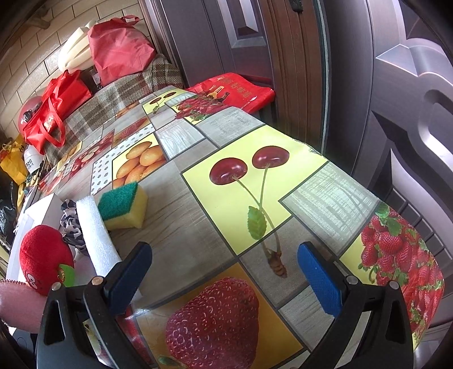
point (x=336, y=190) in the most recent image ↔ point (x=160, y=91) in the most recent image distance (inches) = 23.8
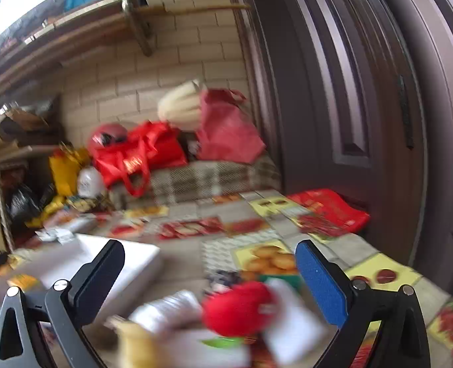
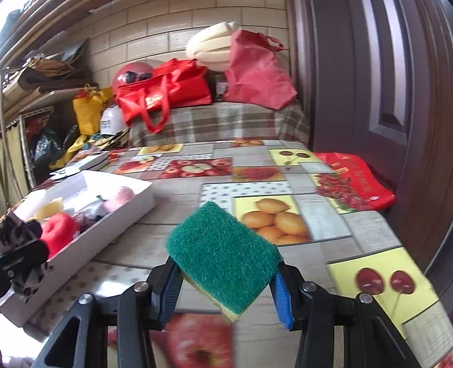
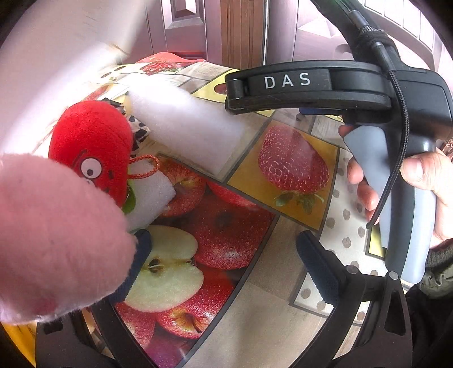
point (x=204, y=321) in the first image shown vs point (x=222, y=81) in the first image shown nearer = point (x=204, y=321) in the first image shown
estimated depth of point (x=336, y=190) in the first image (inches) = 5.1
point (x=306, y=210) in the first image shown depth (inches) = 5.1
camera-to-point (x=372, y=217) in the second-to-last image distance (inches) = 9.6
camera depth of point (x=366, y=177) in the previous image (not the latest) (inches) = 21.9
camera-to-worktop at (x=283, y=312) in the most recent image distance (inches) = 3.3
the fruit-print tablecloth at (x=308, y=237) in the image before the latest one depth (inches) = 9.2
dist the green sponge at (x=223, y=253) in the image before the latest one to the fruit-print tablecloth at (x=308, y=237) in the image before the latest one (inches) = 6.9
